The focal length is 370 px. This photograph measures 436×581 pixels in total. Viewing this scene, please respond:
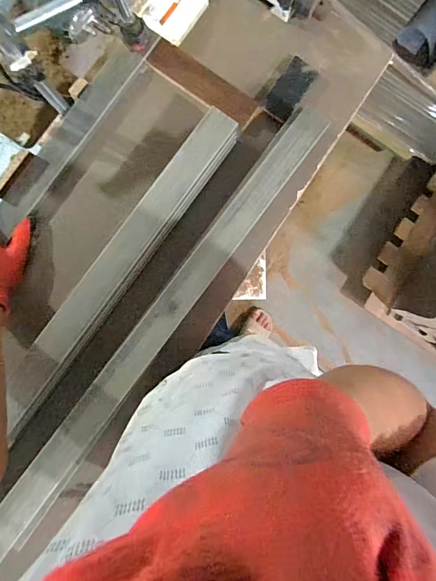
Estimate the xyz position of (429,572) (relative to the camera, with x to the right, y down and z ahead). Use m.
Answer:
(0.066, 0.086, 0.119)

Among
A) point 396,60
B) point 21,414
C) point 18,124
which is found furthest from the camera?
point 396,60

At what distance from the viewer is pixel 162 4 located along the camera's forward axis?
55.4 centimetres

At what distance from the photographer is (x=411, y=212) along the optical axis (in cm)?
132.2

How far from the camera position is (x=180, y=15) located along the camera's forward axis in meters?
0.56

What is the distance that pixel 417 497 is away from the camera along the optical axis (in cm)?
25.6

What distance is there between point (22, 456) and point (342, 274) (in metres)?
1.17

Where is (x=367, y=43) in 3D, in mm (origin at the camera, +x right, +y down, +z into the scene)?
(259, -428, 573)

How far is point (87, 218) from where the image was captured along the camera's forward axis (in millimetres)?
596

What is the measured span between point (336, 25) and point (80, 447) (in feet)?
2.51

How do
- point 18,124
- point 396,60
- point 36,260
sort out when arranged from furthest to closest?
point 396,60
point 18,124
point 36,260

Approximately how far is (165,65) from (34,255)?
36.8 centimetres

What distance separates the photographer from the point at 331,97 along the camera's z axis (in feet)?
1.90

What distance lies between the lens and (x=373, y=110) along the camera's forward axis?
1313mm

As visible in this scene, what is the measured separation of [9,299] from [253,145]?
1.433 feet

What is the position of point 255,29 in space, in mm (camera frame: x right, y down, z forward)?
(67, -458, 591)

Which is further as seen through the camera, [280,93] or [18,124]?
[18,124]

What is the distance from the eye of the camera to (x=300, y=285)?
141.7cm

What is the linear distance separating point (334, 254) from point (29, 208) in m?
1.15

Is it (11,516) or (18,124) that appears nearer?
(11,516)

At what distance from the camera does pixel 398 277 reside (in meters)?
1.30

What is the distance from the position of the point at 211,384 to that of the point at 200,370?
61mm

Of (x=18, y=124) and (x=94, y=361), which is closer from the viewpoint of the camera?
(x=94, y=361)
